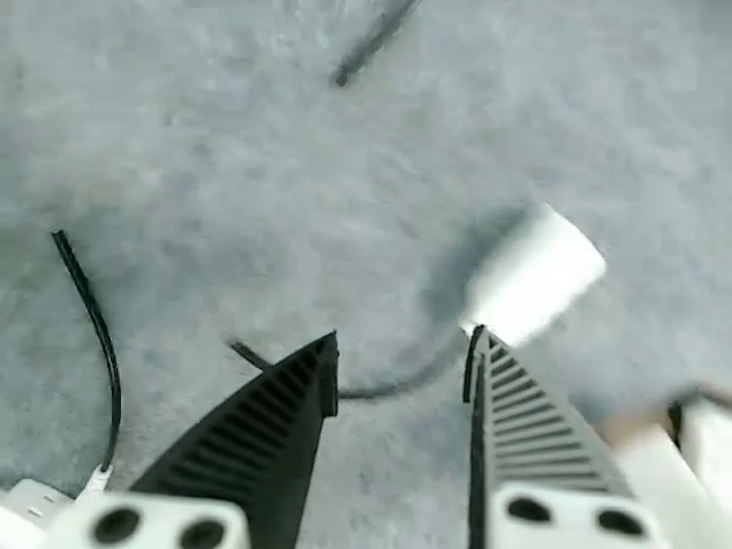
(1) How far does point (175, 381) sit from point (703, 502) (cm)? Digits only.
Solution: 23.2
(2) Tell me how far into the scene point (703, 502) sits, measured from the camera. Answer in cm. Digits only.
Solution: 20.9
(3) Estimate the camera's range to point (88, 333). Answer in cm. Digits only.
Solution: 23.8
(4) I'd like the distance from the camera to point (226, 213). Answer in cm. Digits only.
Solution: 20.9
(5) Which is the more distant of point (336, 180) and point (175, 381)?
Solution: point (175, 381)
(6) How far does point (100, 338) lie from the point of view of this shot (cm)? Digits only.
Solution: 23.6
